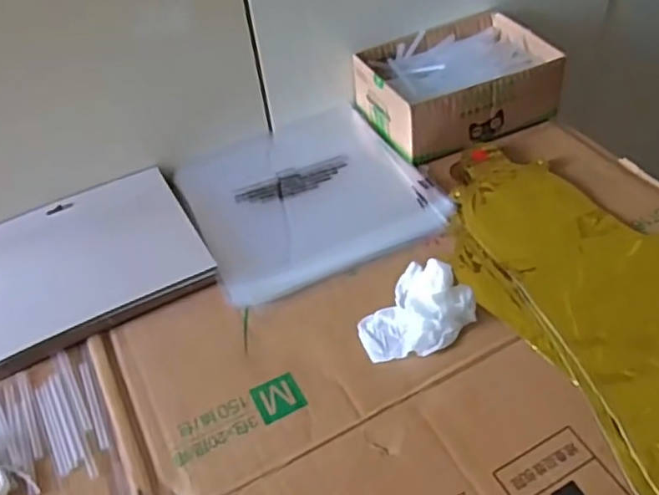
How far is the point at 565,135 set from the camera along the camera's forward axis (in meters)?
0.666

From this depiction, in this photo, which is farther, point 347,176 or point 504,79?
point 347,176

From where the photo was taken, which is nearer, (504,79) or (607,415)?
(607,415)

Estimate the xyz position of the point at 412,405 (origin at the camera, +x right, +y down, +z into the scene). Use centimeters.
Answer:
(5.9, 11.3, 45.8)

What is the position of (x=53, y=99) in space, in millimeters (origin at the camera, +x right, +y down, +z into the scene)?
(-283, -153, 677)

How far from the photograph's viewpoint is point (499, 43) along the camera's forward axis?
0.710 meters

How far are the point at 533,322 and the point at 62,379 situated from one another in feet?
1.204

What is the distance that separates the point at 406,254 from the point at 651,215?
0.230 meters

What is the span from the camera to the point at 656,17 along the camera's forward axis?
1.258 m

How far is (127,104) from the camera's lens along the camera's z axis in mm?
715

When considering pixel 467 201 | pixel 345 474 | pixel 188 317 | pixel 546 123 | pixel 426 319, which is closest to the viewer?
pixel 345 474

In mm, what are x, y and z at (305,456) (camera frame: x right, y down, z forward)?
(-16, 142, 438)

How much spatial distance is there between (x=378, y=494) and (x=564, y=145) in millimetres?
408

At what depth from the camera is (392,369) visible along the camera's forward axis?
0.477 metres

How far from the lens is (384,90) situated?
0.636 m

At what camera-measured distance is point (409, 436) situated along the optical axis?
0.442 meters

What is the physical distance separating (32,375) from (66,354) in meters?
0.028

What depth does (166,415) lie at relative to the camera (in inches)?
18.57

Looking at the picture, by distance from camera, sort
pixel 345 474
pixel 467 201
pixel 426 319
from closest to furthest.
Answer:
pixel 345 474
pixel 426 319
pixel 467 201

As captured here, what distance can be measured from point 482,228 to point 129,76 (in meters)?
0.415

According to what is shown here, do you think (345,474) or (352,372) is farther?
(352,372)

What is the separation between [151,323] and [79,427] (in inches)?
3.83

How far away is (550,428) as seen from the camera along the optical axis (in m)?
0.437
